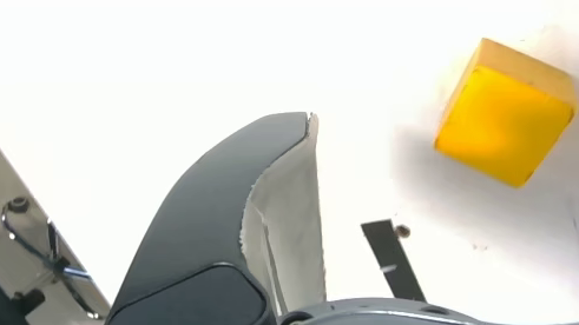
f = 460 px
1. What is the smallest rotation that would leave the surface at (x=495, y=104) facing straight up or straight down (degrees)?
1
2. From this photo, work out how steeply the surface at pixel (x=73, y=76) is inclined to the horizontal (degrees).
0
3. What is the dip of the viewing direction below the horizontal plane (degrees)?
52
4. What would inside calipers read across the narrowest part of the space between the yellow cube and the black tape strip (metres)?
0.084
